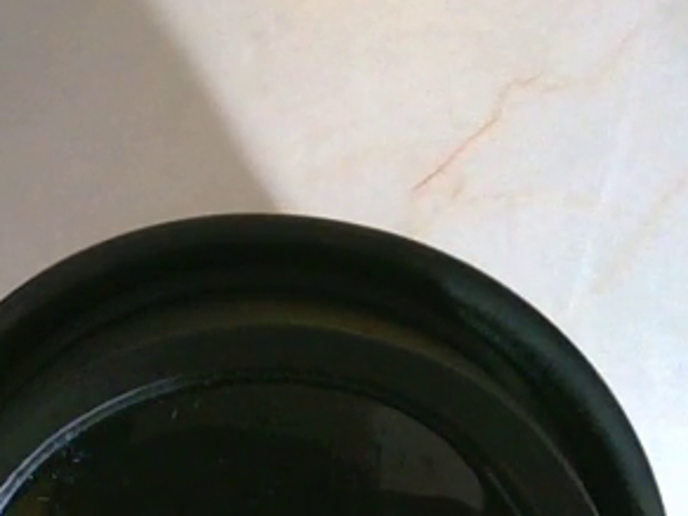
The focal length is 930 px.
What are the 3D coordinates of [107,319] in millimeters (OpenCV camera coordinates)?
(-24, 6, 90)

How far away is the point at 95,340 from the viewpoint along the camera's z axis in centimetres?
8.6

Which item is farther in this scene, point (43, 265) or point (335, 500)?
point (43, 265)

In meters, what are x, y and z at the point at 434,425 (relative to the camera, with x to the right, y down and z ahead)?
(0.008, 0.015, 0.084)

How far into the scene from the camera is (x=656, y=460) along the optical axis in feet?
0.71

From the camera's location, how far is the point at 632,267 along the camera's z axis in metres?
0.22

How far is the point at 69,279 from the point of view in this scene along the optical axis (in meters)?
0.09

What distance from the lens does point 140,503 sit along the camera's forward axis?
0.271 feet

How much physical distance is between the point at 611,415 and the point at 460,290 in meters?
0.02

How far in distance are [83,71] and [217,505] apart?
5.70 inches

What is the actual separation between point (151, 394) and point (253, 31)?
0.14 m

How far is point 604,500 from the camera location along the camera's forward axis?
9.6cm

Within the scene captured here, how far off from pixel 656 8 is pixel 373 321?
158 millimetres

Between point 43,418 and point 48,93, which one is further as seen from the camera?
point 48,93

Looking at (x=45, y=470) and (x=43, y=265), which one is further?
(x=43, y=265)

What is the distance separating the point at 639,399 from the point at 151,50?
0.14 m

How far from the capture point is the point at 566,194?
0.22 m

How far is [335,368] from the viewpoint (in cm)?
8.2

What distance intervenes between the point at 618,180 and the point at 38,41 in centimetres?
13.3

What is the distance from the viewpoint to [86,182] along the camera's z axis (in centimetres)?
20.5

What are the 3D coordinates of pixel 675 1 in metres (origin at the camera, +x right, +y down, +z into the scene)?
(0.073, -0.056, 0.220)
